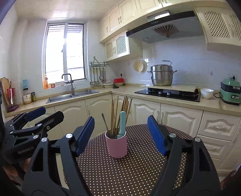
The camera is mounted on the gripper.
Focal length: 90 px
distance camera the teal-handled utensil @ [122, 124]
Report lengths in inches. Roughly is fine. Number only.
13
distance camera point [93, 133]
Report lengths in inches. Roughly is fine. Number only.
50
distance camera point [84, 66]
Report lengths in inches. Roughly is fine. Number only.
67
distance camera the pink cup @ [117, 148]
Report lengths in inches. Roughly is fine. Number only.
12
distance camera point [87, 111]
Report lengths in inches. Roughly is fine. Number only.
46
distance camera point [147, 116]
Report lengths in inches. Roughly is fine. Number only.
37
